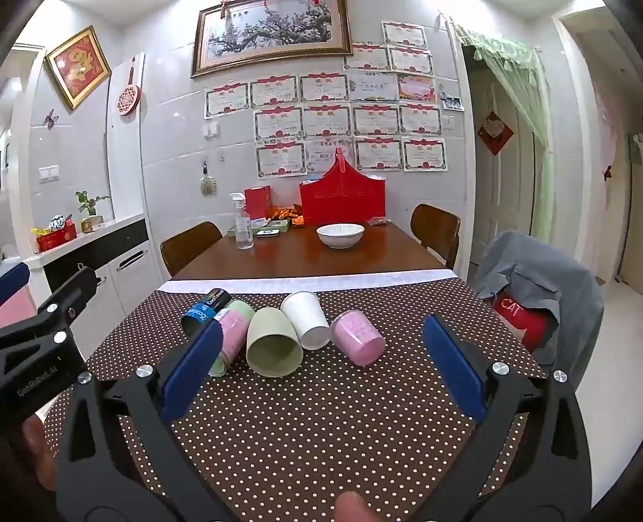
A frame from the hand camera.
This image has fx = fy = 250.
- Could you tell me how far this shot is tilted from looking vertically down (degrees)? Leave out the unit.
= 68
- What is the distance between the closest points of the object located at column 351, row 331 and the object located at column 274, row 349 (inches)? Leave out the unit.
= 2
